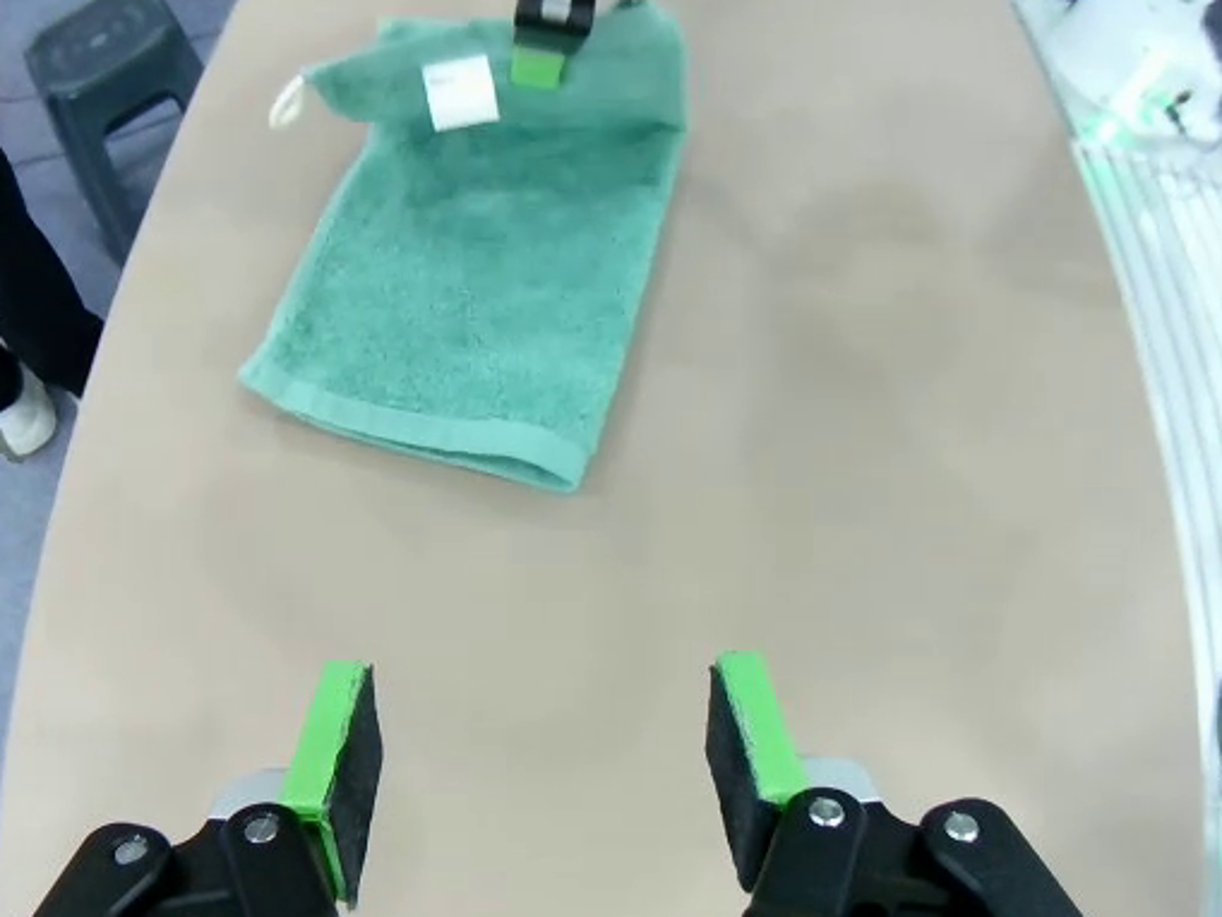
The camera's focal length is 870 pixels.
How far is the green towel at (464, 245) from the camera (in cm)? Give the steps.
Real size ≈ 20.0 cm
Endpoints: (418, 454), (511, 34)
Apparent size = √((511 − 418)² + (454 − 34)²) = 430 px
Distance from the camera = focal length × real size ÷ apparent size = 870 × 20.0 ÷ 430 = 40.5 cm
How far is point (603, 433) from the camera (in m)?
0.411
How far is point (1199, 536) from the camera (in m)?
0.526
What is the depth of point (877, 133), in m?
0.490
